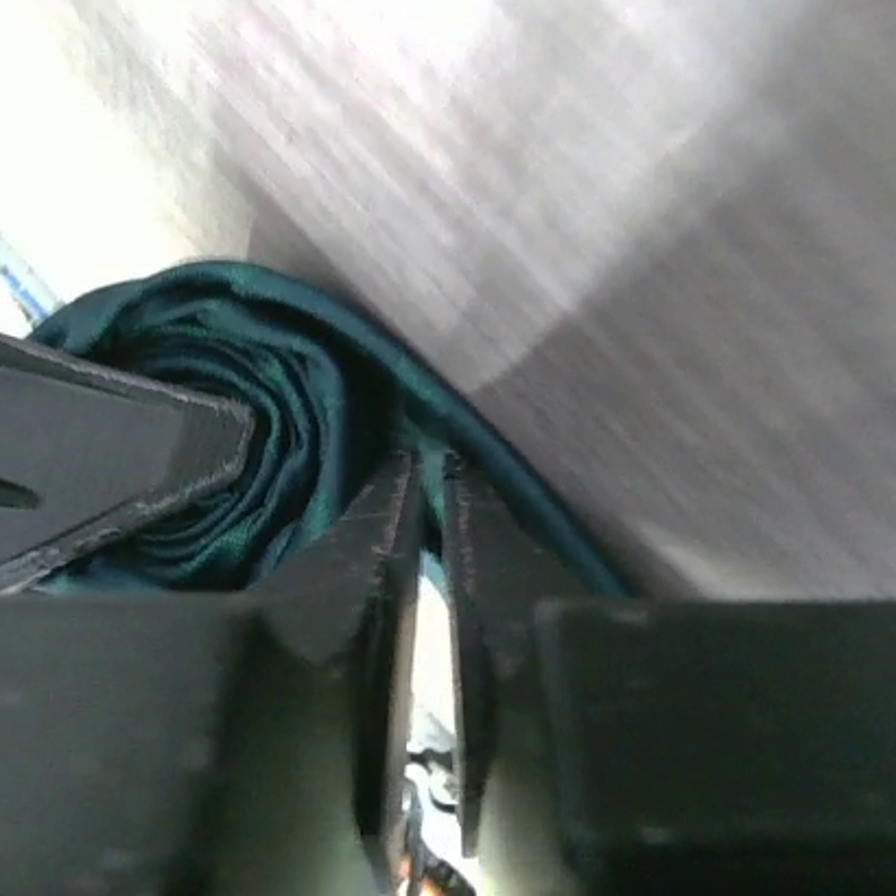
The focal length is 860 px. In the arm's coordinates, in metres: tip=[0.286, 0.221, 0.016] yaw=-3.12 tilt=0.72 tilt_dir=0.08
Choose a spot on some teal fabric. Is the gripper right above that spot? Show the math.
Teal fabric: pixel (342, 394)
Where the gripper would land: (428, 473)
Error right in the image ≈ -0.016 m
Error up in the image ≈ 0.013 m
Image right, in the arm's axes = (cos(yaw), sin(yaw)) = (cos(-3.12), sin(-3.12)) = (-1.000, -0.022)
Image up, in the arm's axes = (-sin(yaw), cos(yaw)) = (0.022, -1.000)
Move = error right * image right + error up * image up = -0.016 * (-1.000, -0.022) + 0.013 * (0.022, -1.000) = (0.016, -0.013) m
Target = tip + move = (0.286, 0.221) + (0.016, -0.013) = (0.302, 0.208) m
Distance to move = sqrt(0.016^2 + (-0.013)^2) = 0.021 m
Lined up (within 0.02 m)? 0.021 >= 0.02, so no
